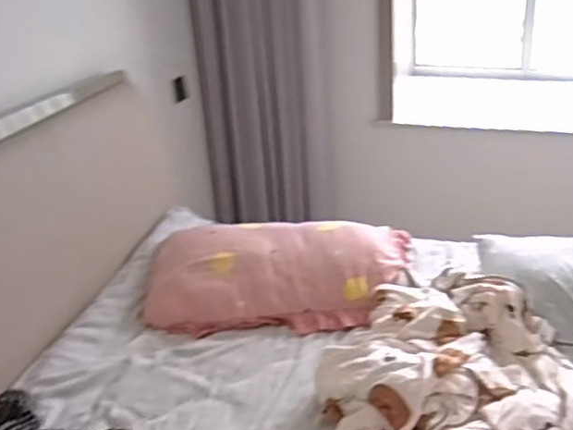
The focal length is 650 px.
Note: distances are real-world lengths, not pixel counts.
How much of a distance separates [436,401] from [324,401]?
234 mm

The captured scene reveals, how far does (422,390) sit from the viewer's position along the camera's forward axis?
4.116 feet

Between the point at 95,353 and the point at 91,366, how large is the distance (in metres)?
0.047

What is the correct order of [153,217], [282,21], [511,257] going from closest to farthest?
[511,257] < [153,217] < [282,21]

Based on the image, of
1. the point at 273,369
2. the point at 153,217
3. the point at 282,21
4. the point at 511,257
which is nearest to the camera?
the point at 273,369

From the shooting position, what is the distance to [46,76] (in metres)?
1.989

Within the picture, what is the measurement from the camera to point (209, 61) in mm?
2692

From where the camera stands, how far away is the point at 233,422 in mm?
1439

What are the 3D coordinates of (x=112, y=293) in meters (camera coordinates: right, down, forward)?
(-0.428, 0.199, 1.816)

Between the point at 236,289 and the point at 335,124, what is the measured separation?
3.912 ft

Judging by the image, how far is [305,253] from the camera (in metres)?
1.803

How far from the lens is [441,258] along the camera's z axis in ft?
6.092

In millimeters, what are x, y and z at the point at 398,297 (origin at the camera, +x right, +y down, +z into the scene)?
(286, 207, 1618)

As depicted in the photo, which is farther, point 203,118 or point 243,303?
point 203,118

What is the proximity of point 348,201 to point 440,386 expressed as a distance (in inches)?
63.88

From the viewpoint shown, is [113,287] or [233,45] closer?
[113,287]

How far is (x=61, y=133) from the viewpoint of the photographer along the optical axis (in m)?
1.713

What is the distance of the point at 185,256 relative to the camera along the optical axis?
6.101ft

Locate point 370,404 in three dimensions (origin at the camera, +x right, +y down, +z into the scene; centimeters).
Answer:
(16.9, 37.1, 128.2)

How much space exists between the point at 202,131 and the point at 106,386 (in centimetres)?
142.8

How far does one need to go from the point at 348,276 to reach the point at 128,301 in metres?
0.559

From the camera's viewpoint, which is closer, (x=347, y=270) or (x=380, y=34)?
(x=347, y=270)

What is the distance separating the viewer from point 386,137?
275.8cm
